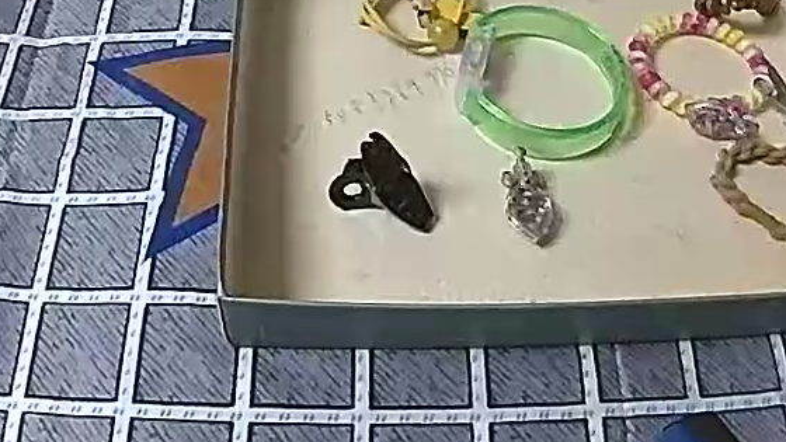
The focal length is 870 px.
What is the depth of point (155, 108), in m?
0.358
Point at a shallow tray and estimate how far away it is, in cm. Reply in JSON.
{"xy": [646, 260], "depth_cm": 30.4}
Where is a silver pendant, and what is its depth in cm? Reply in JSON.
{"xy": [529, 209], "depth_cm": 31.5}
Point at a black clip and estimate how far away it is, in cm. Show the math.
Pixel: (382, 177)
Opposite edges: (348, 162), (432, 229)
Size in the image = sqrt((432 - 348)^2 + (229 - 162)^2) = 107 px
Physical size ≈ 4.0 cm
Depth = focal length * physical size / size in the image = 870 * 4.0 / 107 = 32.5 cm
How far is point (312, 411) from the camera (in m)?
0.278
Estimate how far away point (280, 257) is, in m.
0.309
